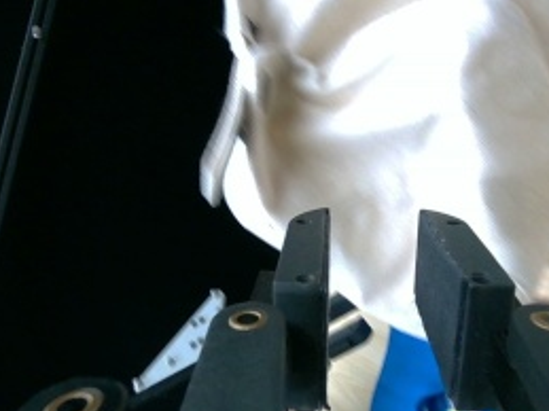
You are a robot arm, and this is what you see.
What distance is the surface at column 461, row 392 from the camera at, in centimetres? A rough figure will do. Roughly 8 centimetres
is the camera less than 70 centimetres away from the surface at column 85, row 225 No
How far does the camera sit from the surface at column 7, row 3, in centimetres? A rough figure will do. Roughly 105 centimetres
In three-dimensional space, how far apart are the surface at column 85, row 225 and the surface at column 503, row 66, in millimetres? Roughly 1136 millimetres
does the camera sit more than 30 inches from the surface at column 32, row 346 Yes
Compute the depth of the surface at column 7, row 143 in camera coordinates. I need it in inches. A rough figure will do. Roughly 42 inches
